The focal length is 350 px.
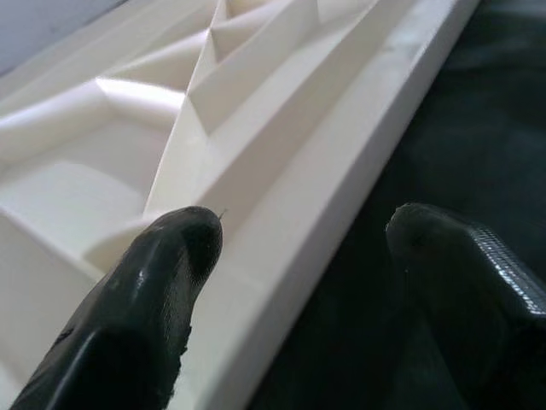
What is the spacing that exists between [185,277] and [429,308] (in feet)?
0.182

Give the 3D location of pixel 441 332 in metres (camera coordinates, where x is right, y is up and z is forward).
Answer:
(0.036, -0.027, 0.075)

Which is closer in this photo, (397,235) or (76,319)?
(76,319)

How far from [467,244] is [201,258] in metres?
0.059

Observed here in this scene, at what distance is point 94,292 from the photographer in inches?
2.46

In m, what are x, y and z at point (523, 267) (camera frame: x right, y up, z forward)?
(0.047, -0.011, 0.065)

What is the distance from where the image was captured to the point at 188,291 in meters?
0.076

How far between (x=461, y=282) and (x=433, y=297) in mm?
10

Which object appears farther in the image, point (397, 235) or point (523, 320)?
point (397, 235)

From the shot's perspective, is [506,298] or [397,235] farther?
[397,235]

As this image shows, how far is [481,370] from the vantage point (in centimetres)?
6.4

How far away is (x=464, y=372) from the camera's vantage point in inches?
2.65

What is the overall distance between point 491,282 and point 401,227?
3.2 centimetres

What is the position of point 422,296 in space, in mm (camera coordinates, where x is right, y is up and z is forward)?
(35, -22, 83)

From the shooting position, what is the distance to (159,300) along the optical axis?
61mm

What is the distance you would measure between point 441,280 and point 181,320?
0.185ft

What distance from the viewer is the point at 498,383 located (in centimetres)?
6.1

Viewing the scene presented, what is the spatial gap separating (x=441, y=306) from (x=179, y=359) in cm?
5.8

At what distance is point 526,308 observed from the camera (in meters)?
0.057

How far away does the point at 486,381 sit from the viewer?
0.207 ft

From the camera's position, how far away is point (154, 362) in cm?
6.0
